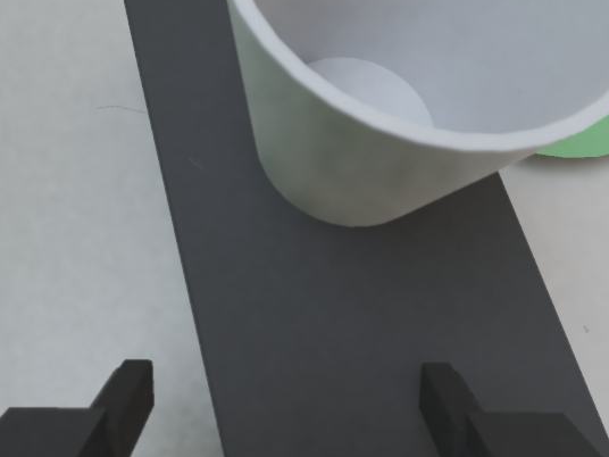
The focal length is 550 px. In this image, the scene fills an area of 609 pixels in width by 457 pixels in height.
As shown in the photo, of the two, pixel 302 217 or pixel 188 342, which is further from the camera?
pixel 188 342

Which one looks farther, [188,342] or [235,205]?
[188,342]

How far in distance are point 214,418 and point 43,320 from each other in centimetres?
7.9

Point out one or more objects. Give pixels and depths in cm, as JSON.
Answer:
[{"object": "cup", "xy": [427, 65], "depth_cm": 17.2}, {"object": "box", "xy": [326, 291], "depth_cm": 15.9}]

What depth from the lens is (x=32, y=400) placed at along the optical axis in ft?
0.68

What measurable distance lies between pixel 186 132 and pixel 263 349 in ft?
0.23

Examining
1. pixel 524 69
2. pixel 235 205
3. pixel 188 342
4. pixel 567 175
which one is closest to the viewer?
pixel 524 69

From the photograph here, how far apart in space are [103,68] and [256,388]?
0.590 ft

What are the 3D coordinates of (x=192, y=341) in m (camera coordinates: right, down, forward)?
(-0.046, 0.046, 0.222)

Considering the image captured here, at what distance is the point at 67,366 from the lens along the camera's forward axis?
0.21 metres

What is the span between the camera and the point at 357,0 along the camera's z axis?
16.1 centimetres

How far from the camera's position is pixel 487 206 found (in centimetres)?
17.6

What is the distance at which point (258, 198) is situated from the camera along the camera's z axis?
16.4 cm

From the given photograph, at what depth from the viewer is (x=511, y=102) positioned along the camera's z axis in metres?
0.14

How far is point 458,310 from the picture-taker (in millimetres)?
163

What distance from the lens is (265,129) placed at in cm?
12.8

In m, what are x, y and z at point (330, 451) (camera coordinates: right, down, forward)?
(0.007, 0.059, 0.145)

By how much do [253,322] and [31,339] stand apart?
11.2 centimetres
